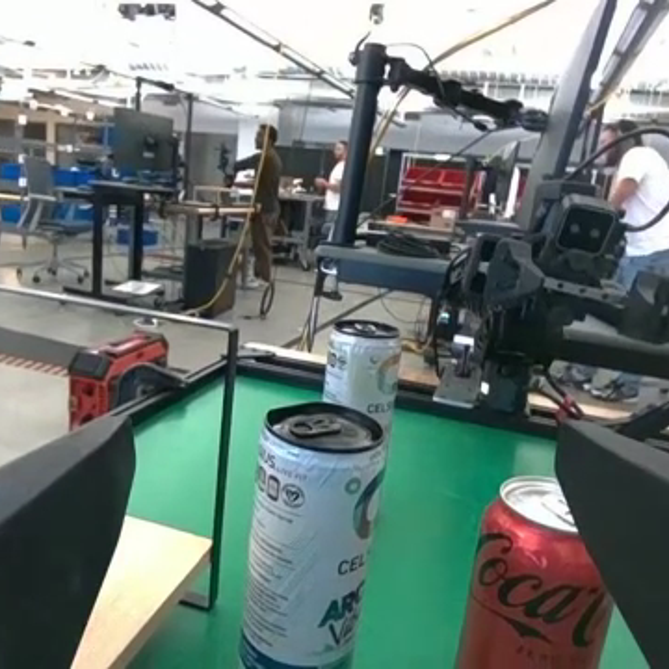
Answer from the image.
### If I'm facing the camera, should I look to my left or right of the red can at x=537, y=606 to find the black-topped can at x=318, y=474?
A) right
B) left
A

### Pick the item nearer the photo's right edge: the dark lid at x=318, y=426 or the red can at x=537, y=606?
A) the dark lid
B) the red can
B

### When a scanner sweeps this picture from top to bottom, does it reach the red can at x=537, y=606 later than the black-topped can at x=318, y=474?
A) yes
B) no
A

